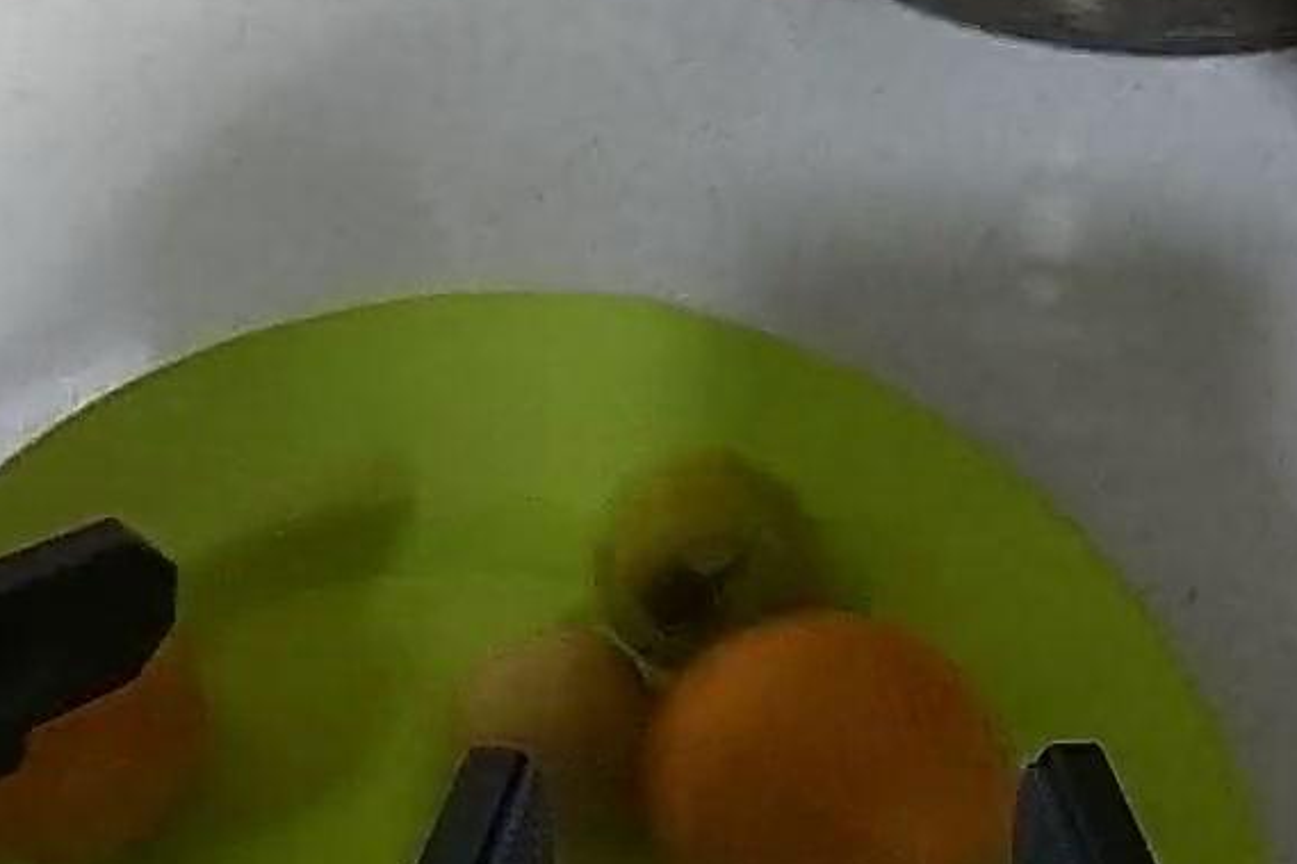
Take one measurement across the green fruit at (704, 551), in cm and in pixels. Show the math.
Actual size ≈ 3.1 cm
Opposite edges: (598, 599), (798, 509)
Apparent size = √((798 - 598)² + (599 - 509)²) = 219 px
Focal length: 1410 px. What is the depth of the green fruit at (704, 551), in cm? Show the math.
Distance = focal length × actual size / apparent size = 1410 × 3.1 / 219 = 20.0 cm
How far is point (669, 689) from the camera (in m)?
0.172
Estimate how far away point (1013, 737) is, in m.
0.177
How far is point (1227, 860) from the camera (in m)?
0.159
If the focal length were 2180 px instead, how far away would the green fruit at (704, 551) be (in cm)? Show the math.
Distance = focal length × actual size / apparent size = 2180 × 3.1 / 219 = 30.9 cm
